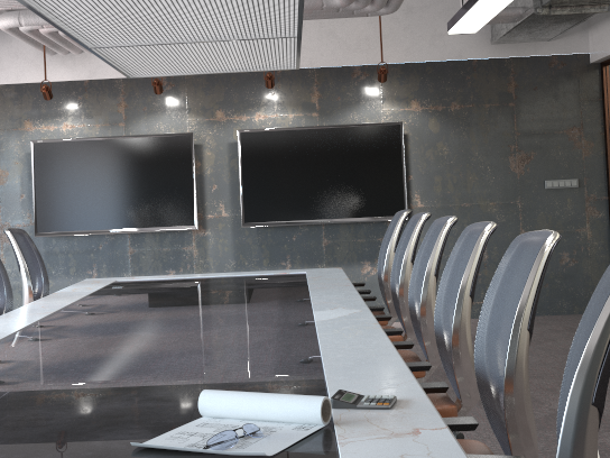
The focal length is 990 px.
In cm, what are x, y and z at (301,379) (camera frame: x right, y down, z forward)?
(-1, 46, 310)

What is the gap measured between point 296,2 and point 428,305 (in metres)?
1.70

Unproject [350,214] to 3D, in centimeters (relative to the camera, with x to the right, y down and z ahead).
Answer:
(44, -14, 972)

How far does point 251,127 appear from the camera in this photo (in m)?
9.80

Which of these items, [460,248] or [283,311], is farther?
[283,311]

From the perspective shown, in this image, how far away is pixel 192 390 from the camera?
9.85 feet

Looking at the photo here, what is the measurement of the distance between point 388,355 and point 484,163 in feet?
21.8

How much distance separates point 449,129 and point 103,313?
552 cm

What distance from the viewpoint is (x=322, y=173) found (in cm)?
970

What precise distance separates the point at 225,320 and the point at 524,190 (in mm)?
5870

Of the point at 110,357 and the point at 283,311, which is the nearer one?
the point at 110,357

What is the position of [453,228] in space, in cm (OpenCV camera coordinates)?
(145, -1, 987)

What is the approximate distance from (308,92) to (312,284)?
401 cm

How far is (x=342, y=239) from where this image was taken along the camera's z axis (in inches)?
388

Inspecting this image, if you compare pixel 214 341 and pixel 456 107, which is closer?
pixel 214 341

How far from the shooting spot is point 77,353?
12.5ft

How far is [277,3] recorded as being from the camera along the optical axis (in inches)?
203

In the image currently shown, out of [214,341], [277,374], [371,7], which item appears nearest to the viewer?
[277,374]

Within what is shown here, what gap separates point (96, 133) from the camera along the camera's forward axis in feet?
32.1

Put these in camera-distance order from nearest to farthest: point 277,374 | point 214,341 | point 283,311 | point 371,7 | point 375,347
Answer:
1. point 277,374
2. point 375,347
3. point 214,341
4. point 283,311
5. point 371,7

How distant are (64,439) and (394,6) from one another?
6.25 meters

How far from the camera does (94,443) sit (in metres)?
2.39

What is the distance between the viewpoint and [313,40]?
9.78 meters
